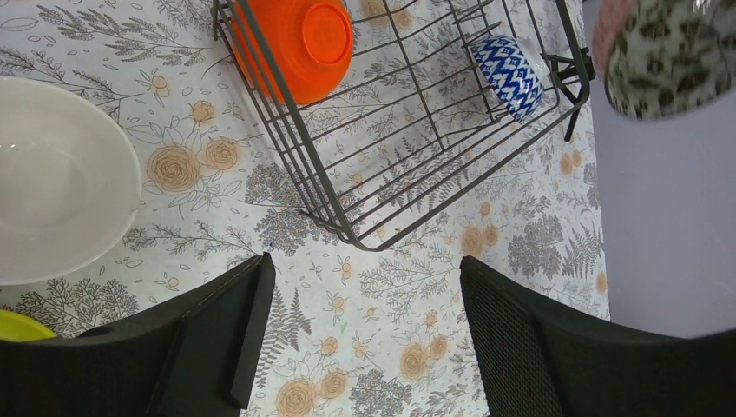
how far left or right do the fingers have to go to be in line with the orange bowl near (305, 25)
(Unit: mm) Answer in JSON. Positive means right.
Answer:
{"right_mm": -48}
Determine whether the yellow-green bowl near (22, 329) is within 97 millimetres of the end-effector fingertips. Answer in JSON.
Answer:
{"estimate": false}
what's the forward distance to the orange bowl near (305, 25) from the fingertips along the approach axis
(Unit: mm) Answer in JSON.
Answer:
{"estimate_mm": 211}
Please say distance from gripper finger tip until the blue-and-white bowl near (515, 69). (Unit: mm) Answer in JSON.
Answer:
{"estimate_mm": 355}
